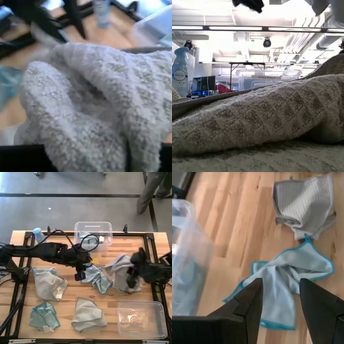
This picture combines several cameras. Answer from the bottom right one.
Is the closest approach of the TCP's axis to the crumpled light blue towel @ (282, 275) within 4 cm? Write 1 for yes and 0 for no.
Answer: 0
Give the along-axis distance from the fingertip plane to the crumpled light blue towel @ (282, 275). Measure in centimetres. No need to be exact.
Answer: around 21 cm
